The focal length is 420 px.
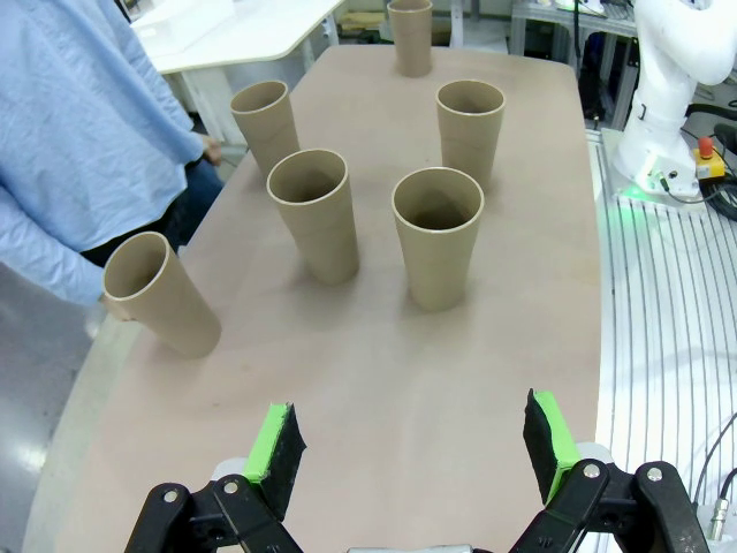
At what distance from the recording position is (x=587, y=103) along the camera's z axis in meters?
1.986

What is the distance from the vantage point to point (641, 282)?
631mm

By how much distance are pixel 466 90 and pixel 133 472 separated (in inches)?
25.65

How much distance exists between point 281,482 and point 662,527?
0.323 feet

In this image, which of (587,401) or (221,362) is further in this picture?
(221,362)

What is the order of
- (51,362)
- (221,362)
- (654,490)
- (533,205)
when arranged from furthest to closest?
(51,362) > (533,205) > (221,362) > (654,490)

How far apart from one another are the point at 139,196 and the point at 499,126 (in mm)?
568

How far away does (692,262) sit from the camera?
0.638 meters

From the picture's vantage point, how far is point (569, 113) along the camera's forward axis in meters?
0.690

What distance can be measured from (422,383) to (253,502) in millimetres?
377

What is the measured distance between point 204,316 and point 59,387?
1.674m

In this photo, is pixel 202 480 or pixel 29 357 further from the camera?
pixel 29 357

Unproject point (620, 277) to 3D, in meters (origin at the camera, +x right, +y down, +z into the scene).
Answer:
(0.443, -0.013, 0.644)

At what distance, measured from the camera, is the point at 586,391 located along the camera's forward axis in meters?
0.413

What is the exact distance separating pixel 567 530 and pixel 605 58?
8.521ft

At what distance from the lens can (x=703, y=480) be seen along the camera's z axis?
16.73 inches

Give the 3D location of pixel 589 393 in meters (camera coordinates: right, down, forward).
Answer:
(0.246, 0.122, 0.411)

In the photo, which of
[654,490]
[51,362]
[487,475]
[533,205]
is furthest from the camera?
[51,362]

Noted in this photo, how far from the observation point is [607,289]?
0.635 metres

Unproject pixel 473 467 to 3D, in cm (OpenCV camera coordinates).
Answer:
(10.7, 18.7, 38.8)

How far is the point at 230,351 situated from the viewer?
49.7 cm

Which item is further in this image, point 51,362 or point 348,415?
point 51,362

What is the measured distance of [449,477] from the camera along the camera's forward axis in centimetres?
38.5
